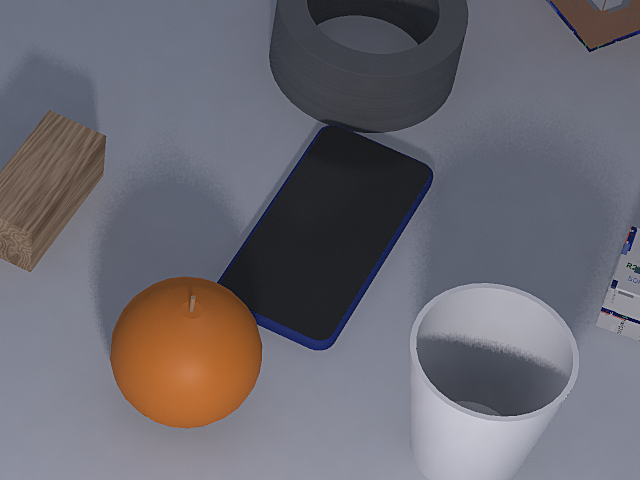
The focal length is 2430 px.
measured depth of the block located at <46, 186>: 4.2 feet.
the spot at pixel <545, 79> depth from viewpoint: 4.7 feet.
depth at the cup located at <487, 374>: 4.1 feet.
